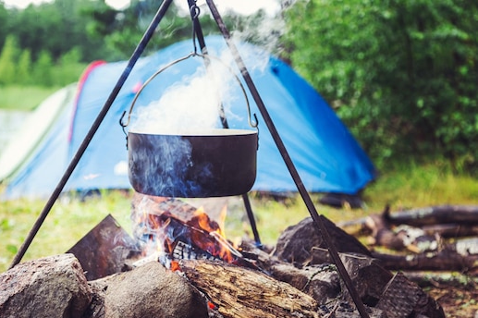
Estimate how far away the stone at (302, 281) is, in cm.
304.5
